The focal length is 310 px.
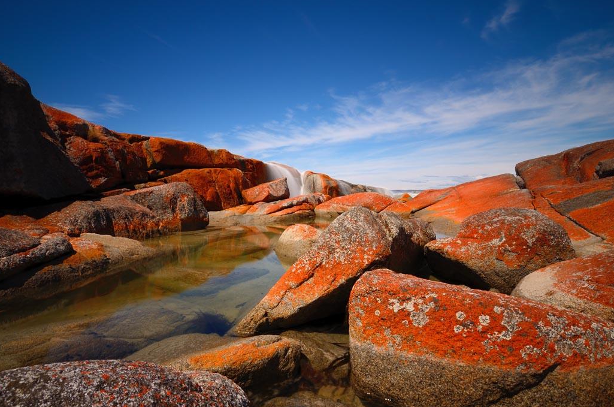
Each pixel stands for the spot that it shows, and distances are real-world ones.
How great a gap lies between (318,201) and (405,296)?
58.1ft

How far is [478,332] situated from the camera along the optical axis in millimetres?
2970

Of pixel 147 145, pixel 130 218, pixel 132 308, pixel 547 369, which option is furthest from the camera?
pixel 147 145

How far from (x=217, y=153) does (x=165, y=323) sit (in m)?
17.5

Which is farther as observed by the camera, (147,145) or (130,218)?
(147,145)

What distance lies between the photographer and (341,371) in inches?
146

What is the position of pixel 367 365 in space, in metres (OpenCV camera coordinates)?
(0.62, 1.69, 3.29)

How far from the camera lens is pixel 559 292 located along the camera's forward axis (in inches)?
154

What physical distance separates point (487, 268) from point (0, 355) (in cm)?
688

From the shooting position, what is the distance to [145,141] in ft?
55.3

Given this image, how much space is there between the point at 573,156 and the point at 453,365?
537 inches

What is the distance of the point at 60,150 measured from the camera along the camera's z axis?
10080 millimetres

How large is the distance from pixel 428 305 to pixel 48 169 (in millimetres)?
11239

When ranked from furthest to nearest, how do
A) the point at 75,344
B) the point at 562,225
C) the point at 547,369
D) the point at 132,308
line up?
the point at 562,225
the point at 132,308
the point at 75,344
the point at 547,369

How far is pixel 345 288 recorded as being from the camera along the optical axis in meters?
4.49

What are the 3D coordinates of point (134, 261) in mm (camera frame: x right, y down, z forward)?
(-4488, 1508, 7989)

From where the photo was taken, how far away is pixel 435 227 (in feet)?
39.8

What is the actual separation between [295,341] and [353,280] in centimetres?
117

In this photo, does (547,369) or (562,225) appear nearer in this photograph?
(547,369)

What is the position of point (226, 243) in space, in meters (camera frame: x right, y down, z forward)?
(-2.97, 1.45, 11.41)

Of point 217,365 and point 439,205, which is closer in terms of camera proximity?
point 217,365

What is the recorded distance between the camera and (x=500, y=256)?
511 centimetres

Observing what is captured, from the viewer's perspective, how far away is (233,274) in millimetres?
7755
